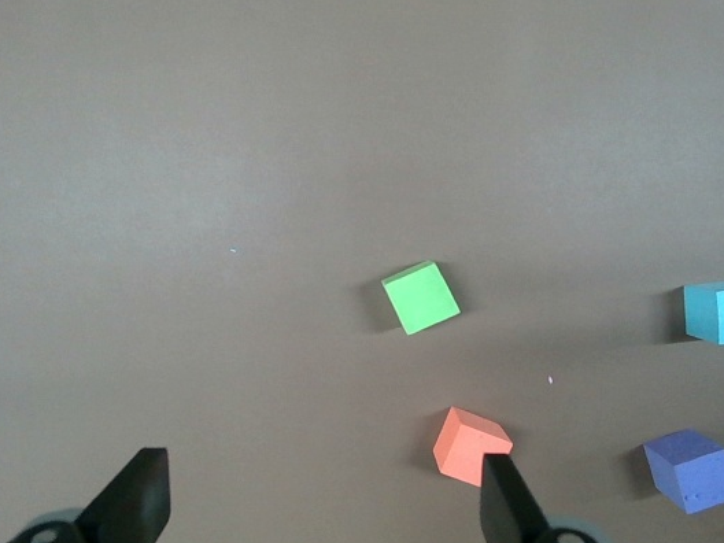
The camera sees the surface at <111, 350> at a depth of 61.8cm.
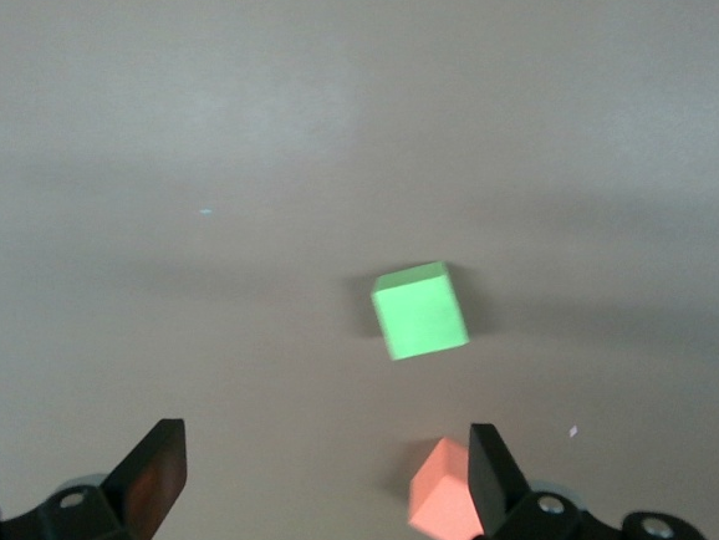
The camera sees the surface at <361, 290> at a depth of 44.9cm.
